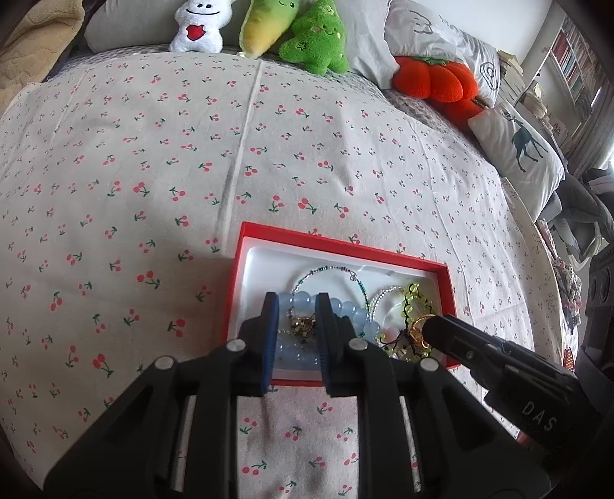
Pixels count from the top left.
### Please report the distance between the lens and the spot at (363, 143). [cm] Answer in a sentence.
The spot at (363, 143) appears at a camera distance of 29.9 centimetres.

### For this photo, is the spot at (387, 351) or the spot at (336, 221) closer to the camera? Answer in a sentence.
Measured from the camera, the closer of the spot at (387, 351) and the spot at (336, 221) is the spot at (387, 351).

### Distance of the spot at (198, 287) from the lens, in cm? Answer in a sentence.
The distance from the camera to the spot at (198, 287) is 16.0 centimetres.

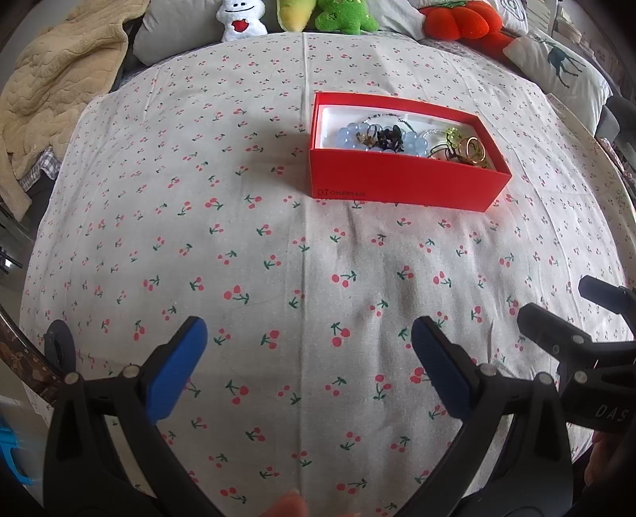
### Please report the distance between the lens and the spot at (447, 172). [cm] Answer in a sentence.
The spot at (447, 172) appears at a camera distance of 16.2 centimetres.

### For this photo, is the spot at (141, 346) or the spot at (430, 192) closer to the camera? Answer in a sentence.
Measured from the camera, the closer of the spot at (141, 346) and the spot at (430, 192) is the spot at (141, 346).

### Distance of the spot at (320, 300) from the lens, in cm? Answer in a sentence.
The distance from the camera to the spot at (320, 300) is 16.5 centimetres.

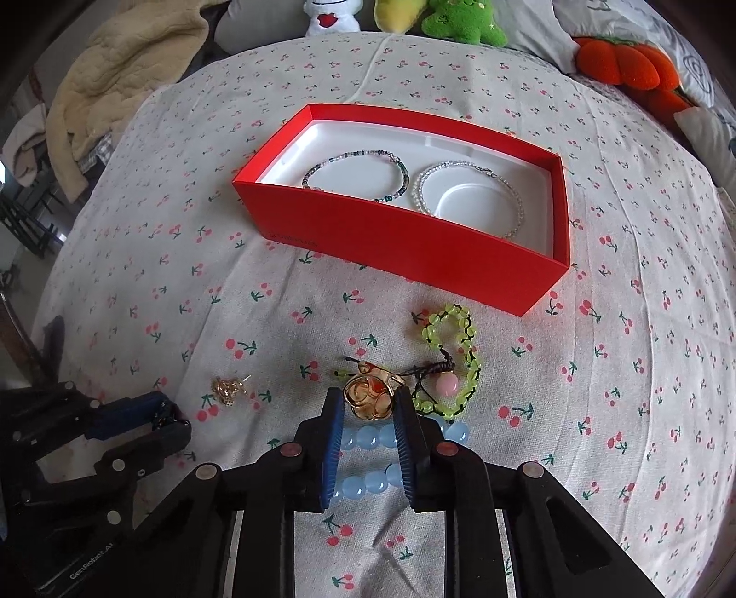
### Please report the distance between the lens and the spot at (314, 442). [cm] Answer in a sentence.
The spot at (314, 442) appears at a camera distance of 8.3 centimetres.

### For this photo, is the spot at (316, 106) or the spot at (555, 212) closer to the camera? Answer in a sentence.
Measured from the camera, the closer of the spot at (316, 106) and the spot at (555, 212) is the spot at (555, 212).

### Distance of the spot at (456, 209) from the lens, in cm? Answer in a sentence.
The distance from the camera to the spot at (456, 209) is 14.0 centimetres.

